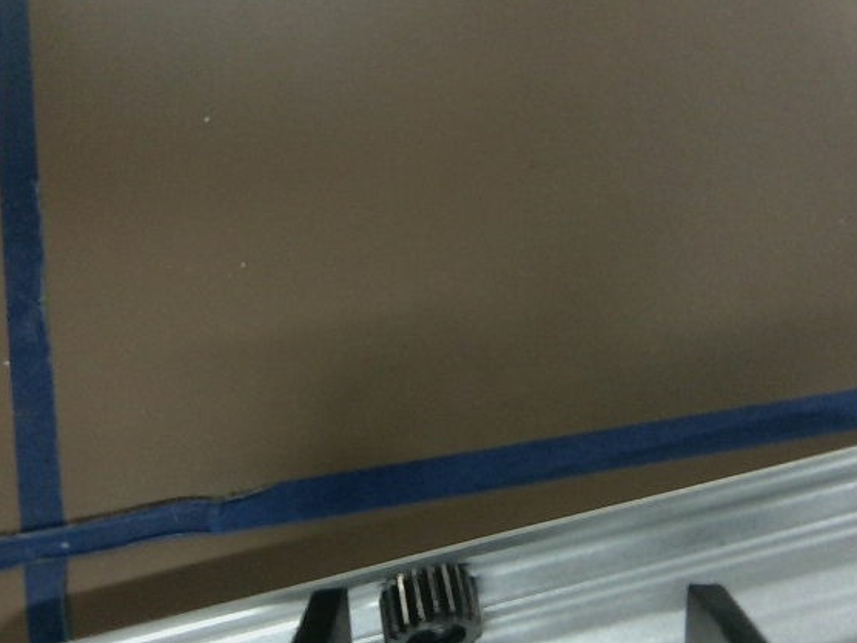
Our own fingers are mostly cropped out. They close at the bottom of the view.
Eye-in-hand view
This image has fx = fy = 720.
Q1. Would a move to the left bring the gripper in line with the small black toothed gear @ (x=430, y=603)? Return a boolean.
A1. true

